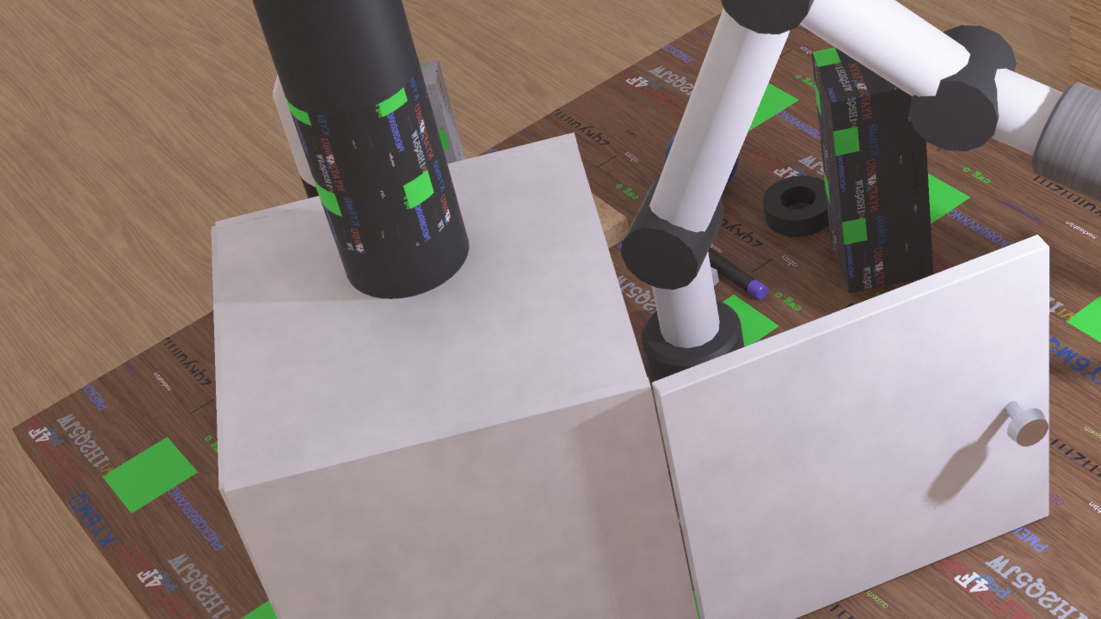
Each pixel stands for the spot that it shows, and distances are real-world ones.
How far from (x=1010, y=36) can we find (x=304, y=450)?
2044mm

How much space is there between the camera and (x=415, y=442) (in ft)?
3.648

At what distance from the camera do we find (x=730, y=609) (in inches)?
49.31

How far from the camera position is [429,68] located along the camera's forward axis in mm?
1565

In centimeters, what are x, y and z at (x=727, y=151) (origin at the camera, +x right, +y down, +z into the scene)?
(12.9, -11.5, 131.1)

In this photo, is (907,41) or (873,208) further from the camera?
(873,208)

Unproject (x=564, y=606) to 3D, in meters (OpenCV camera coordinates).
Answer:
(0.010, 0.203, 1.232)

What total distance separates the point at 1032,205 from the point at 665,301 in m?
0.364

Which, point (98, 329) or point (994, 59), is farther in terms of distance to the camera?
point (98, 329)

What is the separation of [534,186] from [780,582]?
32.8cm

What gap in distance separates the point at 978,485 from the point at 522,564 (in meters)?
0.328

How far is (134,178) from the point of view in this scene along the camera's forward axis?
3.043 m

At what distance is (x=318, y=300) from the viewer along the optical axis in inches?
48.50

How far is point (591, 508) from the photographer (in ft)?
3.848

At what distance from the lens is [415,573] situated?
118.5cm

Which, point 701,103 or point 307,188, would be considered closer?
point 701,103

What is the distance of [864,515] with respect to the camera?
124.0cm

